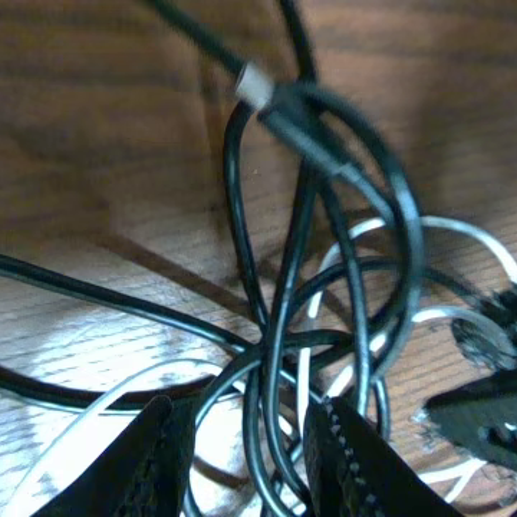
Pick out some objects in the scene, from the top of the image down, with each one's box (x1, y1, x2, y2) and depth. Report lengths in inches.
- black cable: [142, 0, 246, 79], 4.9 in
- black cable: [279, 0, 317, 82], 5.4 in
- black cable: [223, 102, 269, 330], 5.3 in
- black cable: [263, 165, 319, 503], 5.2 in
- black cable: [320, 181, 371, 415], 5.2 in
- white cable: [4, 359, 293, 517], 5.4 in
- black cable: [372, 378, 392, 441], 5.9 in

